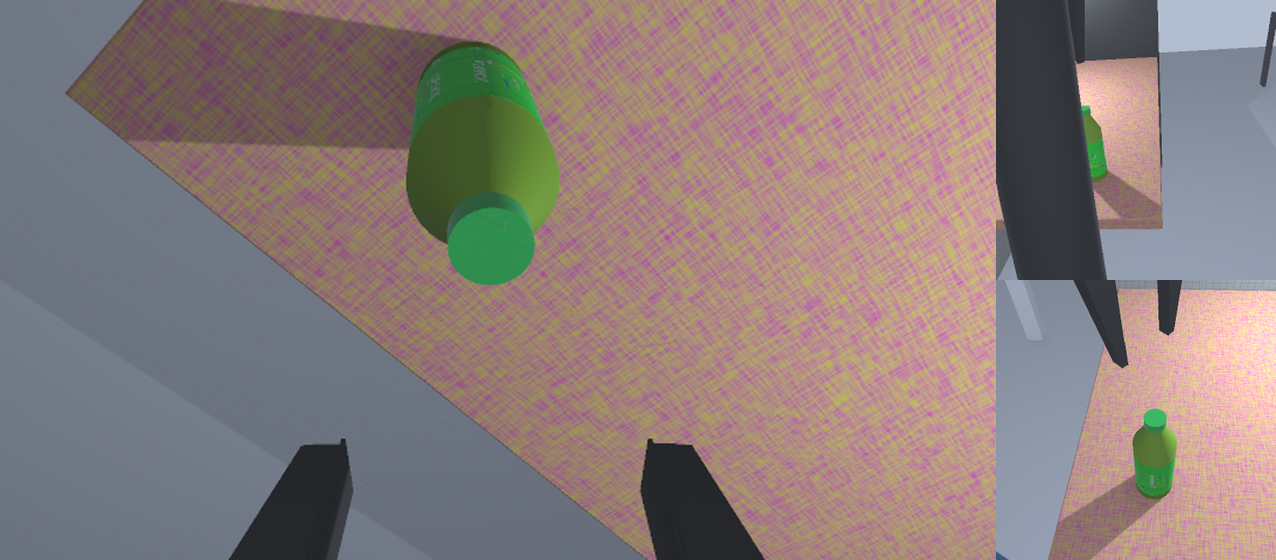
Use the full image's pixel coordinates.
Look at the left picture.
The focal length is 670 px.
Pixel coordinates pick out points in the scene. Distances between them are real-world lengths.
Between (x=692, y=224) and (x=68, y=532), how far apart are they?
6.120 feet

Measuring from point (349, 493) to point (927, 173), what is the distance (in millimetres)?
444

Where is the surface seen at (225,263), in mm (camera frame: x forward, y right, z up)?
(1328, -540, 32)

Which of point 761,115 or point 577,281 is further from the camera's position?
point 577,281

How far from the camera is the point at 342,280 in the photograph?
441mm

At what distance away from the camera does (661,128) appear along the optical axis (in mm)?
403

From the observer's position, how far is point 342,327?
1.425 meters

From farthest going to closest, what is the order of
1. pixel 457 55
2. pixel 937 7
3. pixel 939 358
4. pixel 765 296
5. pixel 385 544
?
pixel 385 544, pixel 939 358, pixel 765 296, pixel 937 7, pixel 457 55

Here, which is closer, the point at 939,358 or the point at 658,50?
the point at 658,50

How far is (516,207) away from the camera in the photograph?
22.9 cm

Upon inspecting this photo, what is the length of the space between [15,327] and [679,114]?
1477 mm

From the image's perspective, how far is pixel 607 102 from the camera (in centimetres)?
39.2

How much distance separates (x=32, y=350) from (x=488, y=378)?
1.332 meters

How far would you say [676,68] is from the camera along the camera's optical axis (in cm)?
38.5

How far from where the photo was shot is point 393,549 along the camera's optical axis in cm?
180.3

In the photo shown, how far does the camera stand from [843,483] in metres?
0.578

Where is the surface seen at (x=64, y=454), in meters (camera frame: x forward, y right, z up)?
(1.551, -1.006, -0.403)
